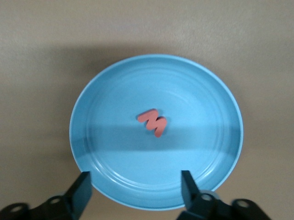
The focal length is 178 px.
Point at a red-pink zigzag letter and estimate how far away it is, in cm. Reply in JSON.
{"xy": [153, 122], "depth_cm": 21.2}
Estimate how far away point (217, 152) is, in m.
0.22
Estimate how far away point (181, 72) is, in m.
0.19
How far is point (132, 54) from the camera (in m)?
0.20
